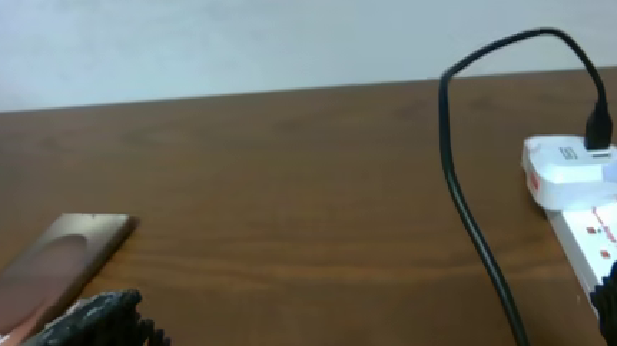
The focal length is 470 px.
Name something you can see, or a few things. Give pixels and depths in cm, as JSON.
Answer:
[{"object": "socket", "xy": [613, 216], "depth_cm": 30.0}, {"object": "charger", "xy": [470, 223], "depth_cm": 18.2}]

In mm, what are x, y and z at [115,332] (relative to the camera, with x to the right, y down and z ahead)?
(-38, 32, 97)

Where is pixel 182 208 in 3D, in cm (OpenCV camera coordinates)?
(-11.4, 3.2, 44.1)

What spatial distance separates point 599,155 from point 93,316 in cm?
32.7

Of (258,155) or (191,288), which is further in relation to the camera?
(258,155)

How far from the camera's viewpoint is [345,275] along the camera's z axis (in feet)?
1.105

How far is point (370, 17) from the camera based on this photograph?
564 mm

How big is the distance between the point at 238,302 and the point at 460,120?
0.307 meters

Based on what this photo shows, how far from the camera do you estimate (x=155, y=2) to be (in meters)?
0.596

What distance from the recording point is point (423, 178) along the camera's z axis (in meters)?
0.421

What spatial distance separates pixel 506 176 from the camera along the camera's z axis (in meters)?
0.399

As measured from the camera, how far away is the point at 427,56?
1.898 feet

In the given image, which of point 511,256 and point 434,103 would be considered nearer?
point 511,256

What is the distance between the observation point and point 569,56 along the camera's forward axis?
21.87 inches

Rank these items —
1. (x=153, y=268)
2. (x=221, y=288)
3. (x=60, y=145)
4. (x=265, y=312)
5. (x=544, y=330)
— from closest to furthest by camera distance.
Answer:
(x=544, y=330) < (x=265, y=312) < (x=221, y=288) < (x=153, y=268) < (x=60, y=145)

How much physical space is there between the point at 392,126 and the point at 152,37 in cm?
34.5

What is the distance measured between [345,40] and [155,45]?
0.254 meters

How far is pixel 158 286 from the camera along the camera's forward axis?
1.185 ft
